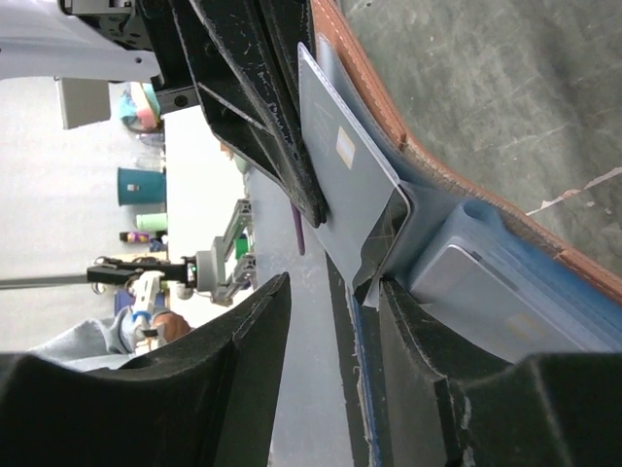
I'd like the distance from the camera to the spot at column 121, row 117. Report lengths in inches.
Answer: The distance from the camera to the spot at column 121, row 117 is 118.3 inches.
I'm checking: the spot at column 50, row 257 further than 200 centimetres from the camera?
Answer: Yes
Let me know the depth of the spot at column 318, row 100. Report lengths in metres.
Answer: Relative to the camera, the spot at column 318, row 100 sits at a depth of 0.124 metres.
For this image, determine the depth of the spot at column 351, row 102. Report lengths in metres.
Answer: The spot at column 351, row 102 appears at a camera distance of 0.116 metres.
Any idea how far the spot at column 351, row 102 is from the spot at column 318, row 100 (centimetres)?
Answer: The actual distance between the spot at column 351, row 102 and the spot at column 318, row 100 is close to 1.2 centimetres.
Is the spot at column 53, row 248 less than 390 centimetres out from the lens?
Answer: Yes
